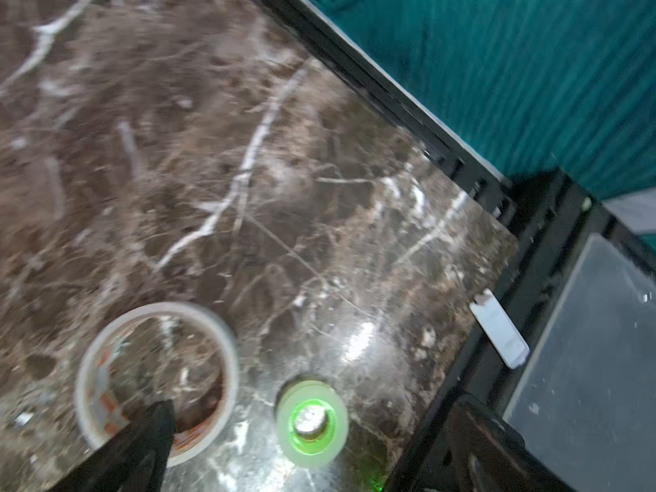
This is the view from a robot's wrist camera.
Taking the surface at 453,392 as the closer one, how much farther is the surface at 535,302? Answer in a sentence. Answer: The surface at 535,302 is farther from the camera than the surface at 453,392 by 4.6 cm.
In terms of distance from the camera, by what margin does the small white cover @ 500,334 exceed the surface at 437,468? Answer in a sentence. Answer: Relative to the camera, the small white cover @ 500,334 is deeper than the surface at 437,468 by 5.5 cm.
Between the surface at 520,203 and the small white cover @ 500,334, what's the distance? Answer in a sentence. Answer: The segment joining the surface at 520,203 and the small white cover @ 500,334 has a length of 13.1 cm.
quick q: the surface at 442,342 under 41 cm from the cam? Yes or no? Answer: Yes
